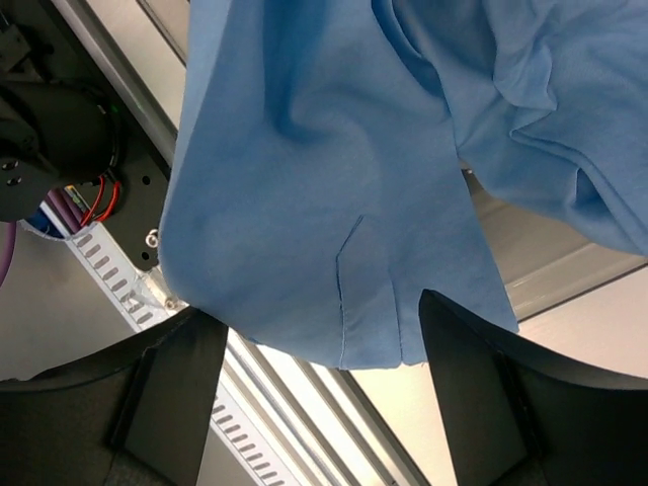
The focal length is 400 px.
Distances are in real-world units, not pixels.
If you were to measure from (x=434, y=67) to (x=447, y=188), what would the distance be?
0.051m

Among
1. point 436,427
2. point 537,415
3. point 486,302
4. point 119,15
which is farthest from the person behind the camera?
point 436,427

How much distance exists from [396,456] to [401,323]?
0.191 metres

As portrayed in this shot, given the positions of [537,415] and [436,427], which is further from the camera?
[436,427]

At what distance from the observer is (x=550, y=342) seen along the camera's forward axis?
0.254 m

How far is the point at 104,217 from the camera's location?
0.285 m

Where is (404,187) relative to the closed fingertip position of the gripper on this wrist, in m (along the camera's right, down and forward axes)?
(0.034, -0.045, 0.019)

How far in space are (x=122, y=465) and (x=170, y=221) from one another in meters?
0.064

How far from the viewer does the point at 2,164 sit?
0.567 feet

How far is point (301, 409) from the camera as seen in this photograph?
1.035 ft

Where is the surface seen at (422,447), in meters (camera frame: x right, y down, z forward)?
(0.073, 0.153, 0.302)

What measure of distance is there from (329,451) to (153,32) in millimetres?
330

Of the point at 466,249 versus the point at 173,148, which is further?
the point at 173,148

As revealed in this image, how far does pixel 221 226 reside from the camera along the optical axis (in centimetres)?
12.6

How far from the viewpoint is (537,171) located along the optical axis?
0.158 m

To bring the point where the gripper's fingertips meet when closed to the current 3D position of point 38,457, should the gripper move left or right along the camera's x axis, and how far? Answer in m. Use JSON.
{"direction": "left", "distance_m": 0.040}

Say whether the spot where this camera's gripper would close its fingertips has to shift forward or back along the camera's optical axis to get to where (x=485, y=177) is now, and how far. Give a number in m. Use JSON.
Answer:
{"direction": "forward", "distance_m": 0.024}

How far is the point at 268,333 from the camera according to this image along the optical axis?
145 mm

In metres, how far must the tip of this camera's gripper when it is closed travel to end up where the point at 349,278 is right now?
0.018

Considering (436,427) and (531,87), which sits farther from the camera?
(436,427)

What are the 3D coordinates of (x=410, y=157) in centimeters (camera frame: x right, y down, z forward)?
(3.5, -3.8, 16.7)

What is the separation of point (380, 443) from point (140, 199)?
0.258 meters

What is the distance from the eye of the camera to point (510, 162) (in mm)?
166

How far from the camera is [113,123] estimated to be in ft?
0.845

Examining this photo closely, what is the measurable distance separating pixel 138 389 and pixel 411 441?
27.4 cm

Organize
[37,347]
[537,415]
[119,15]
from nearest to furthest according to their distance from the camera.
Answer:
[537,415], [119,15], [37,347]

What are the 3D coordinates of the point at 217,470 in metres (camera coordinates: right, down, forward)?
(-0.102, 0.204, 0.360)
